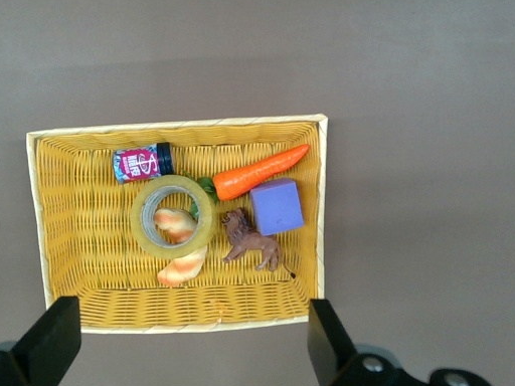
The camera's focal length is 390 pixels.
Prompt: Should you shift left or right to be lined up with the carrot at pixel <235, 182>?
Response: Right.

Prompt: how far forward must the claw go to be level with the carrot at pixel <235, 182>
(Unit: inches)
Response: About 15in.

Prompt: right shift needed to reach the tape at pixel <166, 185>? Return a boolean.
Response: False

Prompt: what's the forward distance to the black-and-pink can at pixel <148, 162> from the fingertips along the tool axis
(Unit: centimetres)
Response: About 36cm.

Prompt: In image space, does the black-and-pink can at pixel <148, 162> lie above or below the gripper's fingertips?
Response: Above.

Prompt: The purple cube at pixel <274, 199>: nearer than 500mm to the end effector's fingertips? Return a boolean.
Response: True

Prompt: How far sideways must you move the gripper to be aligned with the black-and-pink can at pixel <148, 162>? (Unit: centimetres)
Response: Left: 9cm.

